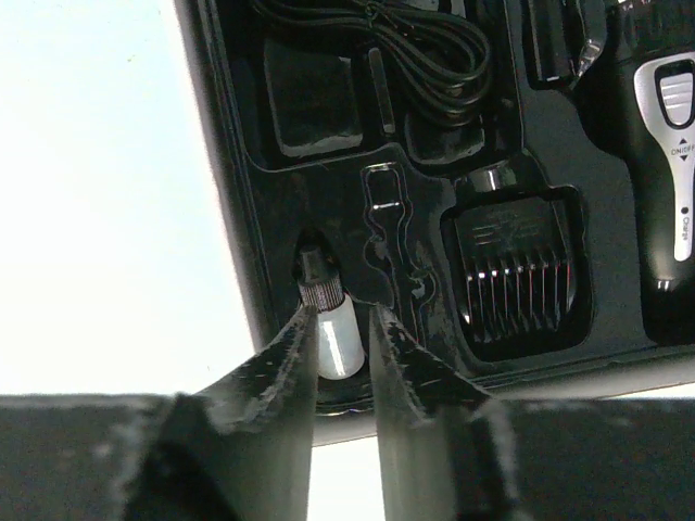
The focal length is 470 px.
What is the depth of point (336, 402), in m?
0.18
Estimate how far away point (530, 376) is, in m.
0.18
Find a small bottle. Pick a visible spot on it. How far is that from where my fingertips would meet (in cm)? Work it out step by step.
Where the fingertips would meet: at (344, 316), depth ≈ 14.9 cm
Small bottle: at (324, 295), depth ≈ 17.6 cm
Forward = object depth - fingertip depth = 17.6 - 14.9 = 2.7 cm
Right of the fingertips ≈ -0.8 cm
Down from the fingertips ≈ -0.5 cm
Straight-line distance = sqrt(forward^2 + right^2 + down^2) = sqrt(2.7^2 + (-0.8)^2 + (-0.5)^2) = 2.9 cm
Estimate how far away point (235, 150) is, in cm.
16.7
